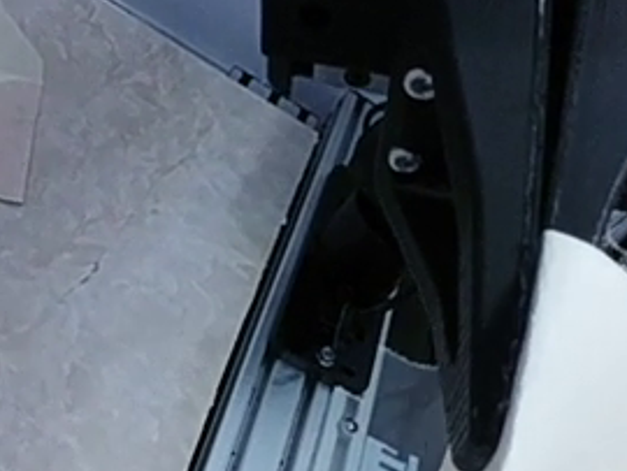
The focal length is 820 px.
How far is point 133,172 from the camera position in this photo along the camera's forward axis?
0.542m

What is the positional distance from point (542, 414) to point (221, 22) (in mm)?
660

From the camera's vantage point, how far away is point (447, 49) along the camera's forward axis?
0.381 ft

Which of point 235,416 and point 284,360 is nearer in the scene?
point 235,416

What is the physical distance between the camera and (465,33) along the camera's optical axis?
0.114 meters

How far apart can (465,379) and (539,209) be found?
25mm

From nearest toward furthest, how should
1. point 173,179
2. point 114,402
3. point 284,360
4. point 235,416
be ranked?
point 114,402 → point 235,416 → point 284,360 → point 173,179

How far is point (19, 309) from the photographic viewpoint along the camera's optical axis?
0.433m

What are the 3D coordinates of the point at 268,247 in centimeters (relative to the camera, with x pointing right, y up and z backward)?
(-3.1, -0.8, -56.4)

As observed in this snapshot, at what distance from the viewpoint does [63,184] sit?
501 mm

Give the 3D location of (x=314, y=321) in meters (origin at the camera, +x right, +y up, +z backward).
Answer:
(0.001, -0.055, -0.525)

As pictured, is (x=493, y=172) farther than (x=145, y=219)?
No

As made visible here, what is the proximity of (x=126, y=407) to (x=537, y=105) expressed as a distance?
365 millimetres

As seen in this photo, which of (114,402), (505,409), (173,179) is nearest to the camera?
(505,409)

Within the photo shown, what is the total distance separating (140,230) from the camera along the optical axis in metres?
0.514

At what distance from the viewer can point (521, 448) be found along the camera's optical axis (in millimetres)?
98

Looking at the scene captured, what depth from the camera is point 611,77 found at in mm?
112

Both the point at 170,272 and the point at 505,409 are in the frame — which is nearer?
the point at 505,409

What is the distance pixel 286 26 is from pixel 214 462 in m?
0.334

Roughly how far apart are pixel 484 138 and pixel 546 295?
0.078 feet

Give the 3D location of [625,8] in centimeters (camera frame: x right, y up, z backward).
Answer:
(4.7, 3.4, -11.4)

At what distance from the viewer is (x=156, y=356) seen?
0.463 metres

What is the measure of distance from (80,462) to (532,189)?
1.139ft
